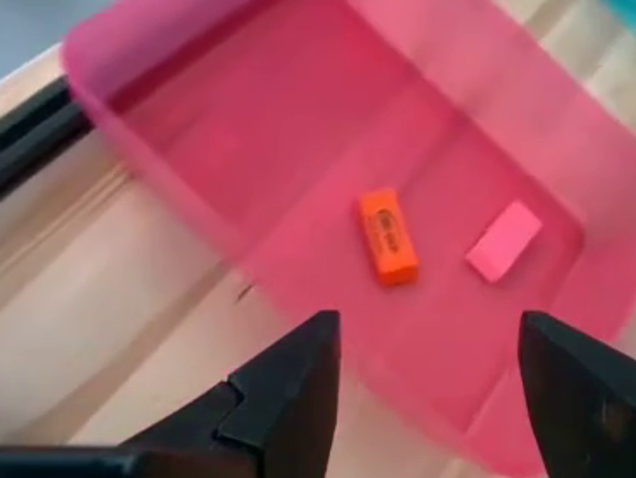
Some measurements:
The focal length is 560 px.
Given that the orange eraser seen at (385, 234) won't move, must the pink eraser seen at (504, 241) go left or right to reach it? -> left
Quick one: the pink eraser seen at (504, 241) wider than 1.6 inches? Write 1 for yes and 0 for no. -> 0
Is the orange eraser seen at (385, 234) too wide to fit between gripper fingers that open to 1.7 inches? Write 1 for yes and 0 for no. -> 0
